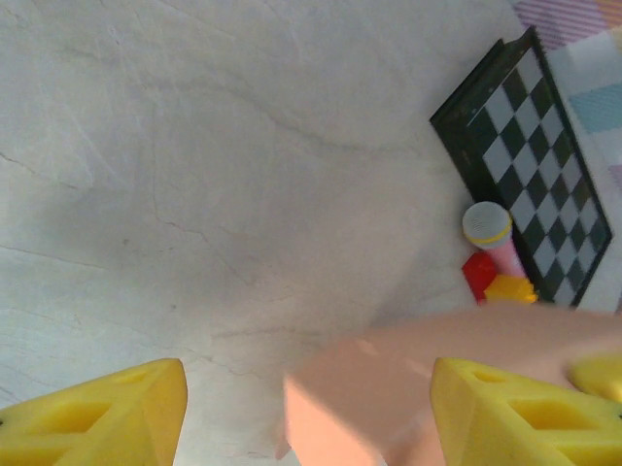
**Question:** left shift needed to align gripper with the red block at pixel (476, 273)?
Options: No | Yes
**Answer:** No

**Question:** Quick one: is the toy microphone leftward of the tool tip?
Options: Yes | No
**Answer:** No

**Question:** How far left/right must the TCP travel to sit in line with the yellow block at pixel (510, 287)?
Options: right: 24 centimeters | left: 24 centimeters
**Answer:** right: 24 centimeters

**Question:** What is the remaining forward travel for the fingers to reach the red block at pixel (476, 273)?
Options: 14 centimeters | 10 centimeters | 32 centimeters | 21 centimeters
**Answer:** 32 centimeters

**Question:** How far does the TCP still need to travel forward to reach the level of the toy microphone?
Options: 32 centimeters | 57 centimeters | 18 centimeters | 103 centimeters
**Answer:** 32 centimeters

**Question:** What is the forward (approach-axis) distance from the jaw tips to the yellow block at pixel (510, 287)?
Options: 50 centimeters | 83 centimeters | 30 centimeters
**Answer:** 30 centimeters

